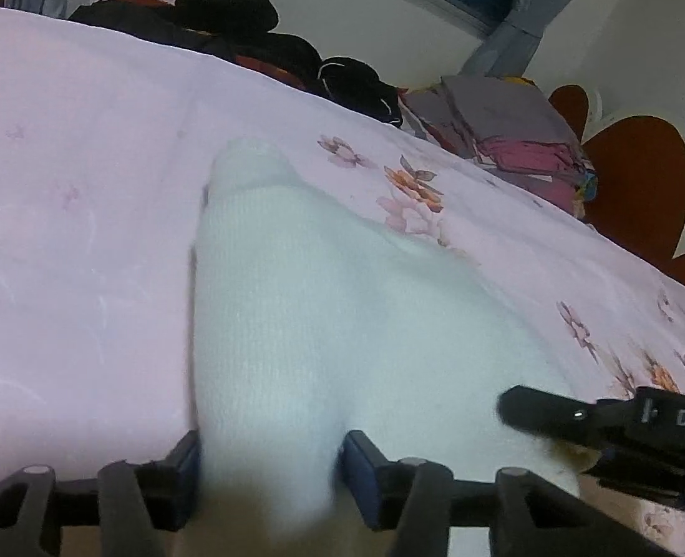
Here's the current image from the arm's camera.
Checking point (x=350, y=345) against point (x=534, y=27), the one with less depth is point (x=350, y=345).
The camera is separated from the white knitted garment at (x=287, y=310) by 163 millimeters.
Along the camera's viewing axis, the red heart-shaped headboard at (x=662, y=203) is 1338 millimeters out.
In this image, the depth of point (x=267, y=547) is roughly 119 millimeters.
